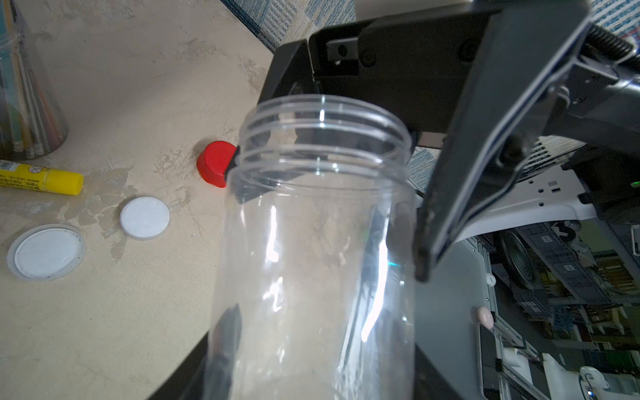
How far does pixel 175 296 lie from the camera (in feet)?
0.947

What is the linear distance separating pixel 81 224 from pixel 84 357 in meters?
0.133

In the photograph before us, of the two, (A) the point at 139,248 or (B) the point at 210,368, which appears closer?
(B) the point at 210,368

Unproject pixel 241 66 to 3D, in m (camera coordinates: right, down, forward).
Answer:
(-0.151, -0.263, 0.495)

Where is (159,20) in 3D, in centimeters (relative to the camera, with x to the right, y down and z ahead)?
(-28.3, -30.7, 42.2)

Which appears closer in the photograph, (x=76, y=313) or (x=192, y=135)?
(x=76, y=313)

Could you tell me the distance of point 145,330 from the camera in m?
0.261

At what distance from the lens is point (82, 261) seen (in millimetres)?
252

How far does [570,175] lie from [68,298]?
0.634 meters

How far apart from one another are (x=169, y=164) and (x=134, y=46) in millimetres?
211

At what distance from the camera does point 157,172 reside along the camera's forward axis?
12.88 inches

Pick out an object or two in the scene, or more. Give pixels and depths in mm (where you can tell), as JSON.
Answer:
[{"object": "red cap", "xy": [215, 162], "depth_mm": 357}, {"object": "white lid", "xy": [144, 219], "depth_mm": 290}, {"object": "larger clear lid", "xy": [45, 250]}, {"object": "empty clear jar", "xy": [319, 214]}, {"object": "yellow glue stick", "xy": [42, 177]}]

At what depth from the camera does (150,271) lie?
0.283m

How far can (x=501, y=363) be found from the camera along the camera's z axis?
60.7 centimetres

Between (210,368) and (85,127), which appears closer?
(210,368)

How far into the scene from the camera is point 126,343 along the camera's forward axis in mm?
249

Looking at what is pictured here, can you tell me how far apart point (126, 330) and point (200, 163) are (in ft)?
0.716

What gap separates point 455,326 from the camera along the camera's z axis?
57.5cm
